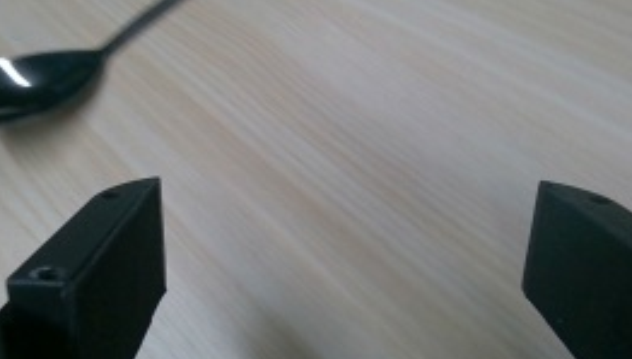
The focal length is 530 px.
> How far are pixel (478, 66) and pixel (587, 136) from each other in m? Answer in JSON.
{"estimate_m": 0.03}
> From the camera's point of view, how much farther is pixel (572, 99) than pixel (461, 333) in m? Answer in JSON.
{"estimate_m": 0.02}
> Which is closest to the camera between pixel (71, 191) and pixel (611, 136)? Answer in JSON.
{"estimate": "pixel (611, 136)"}
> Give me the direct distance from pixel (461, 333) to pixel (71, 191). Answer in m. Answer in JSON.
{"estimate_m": 0.11}
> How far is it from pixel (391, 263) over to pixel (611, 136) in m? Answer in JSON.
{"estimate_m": 0.06}
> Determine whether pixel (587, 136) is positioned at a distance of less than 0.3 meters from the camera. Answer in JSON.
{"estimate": true}
